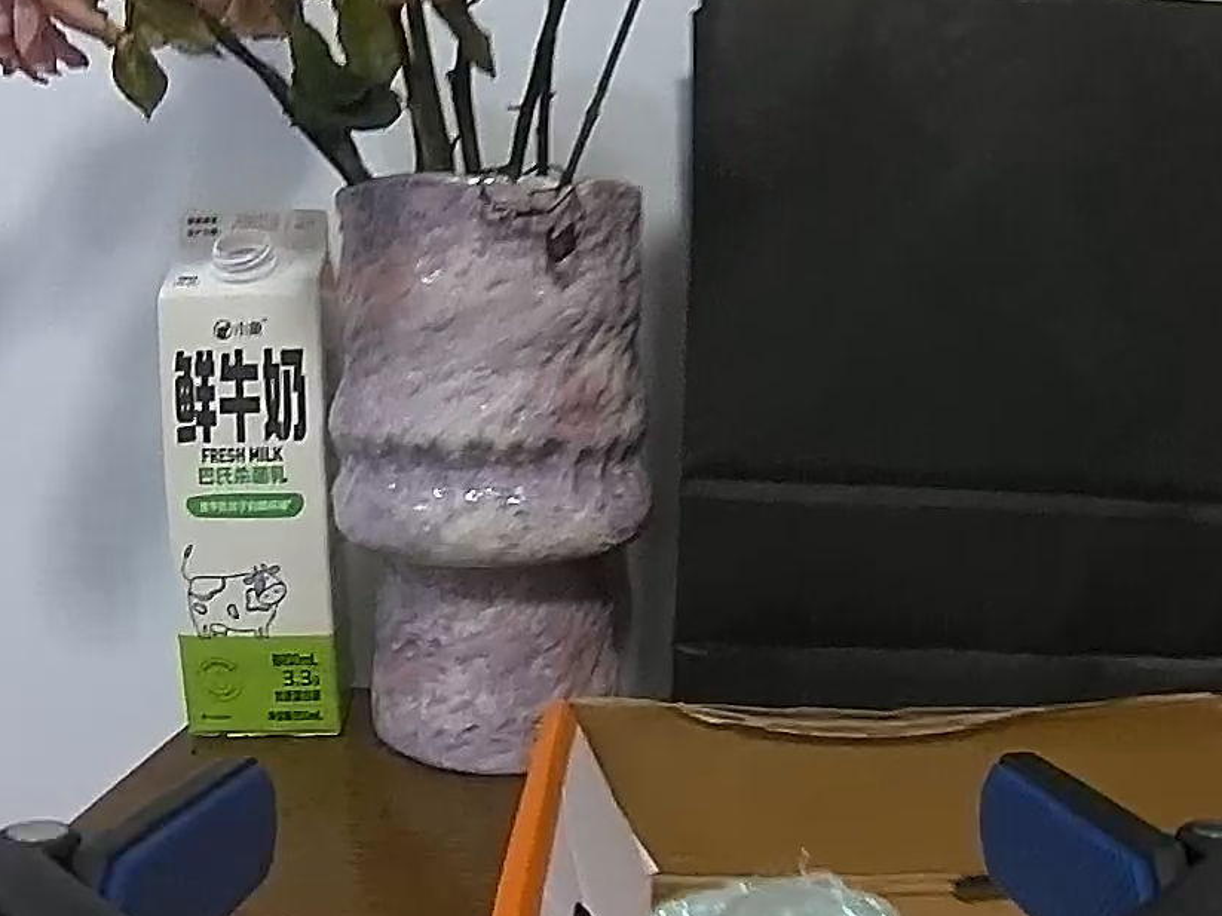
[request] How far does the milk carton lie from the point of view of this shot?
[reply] Approximately 44.8 centimeters.
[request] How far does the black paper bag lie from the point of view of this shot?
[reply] Approximately 40.0 centimeters.
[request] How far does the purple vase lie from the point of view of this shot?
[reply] Approximately 41.1 centimeters.
